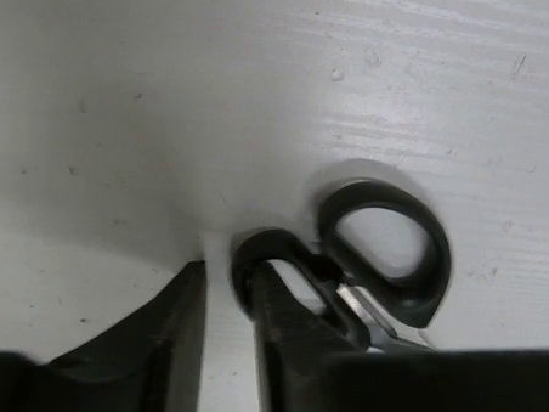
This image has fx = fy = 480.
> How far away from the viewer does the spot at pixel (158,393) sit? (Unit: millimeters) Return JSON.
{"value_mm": 65}
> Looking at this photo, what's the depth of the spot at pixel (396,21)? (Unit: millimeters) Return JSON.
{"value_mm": 106}
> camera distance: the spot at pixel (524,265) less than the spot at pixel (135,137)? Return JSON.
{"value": false}
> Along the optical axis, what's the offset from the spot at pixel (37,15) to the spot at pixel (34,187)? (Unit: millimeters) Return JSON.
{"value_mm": 27}
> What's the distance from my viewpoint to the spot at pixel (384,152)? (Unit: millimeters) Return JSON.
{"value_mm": 125}
